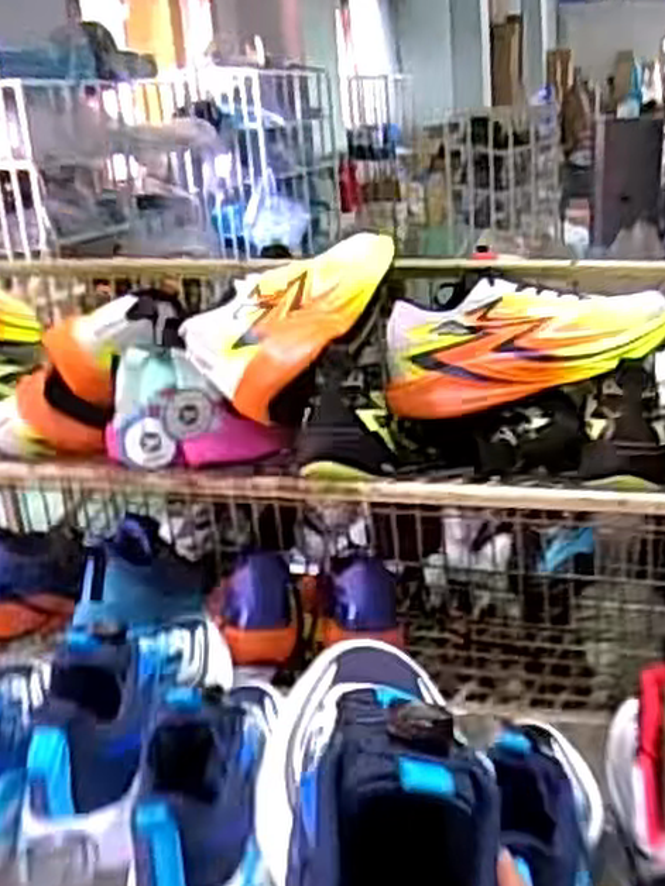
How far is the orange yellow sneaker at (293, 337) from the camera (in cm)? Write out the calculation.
Edge pixels: (389, 235), (238, 412)
Real span across the view ≈ 21.8 cm
Span in the image = √((389 − 238)² + (412 − 235)²) = 233 px
Focal length ≈ 1020 px
Depth = focal length × real span ÷ span in the image = 1020 × 21.8 ÷ 233 = 95.4 cm
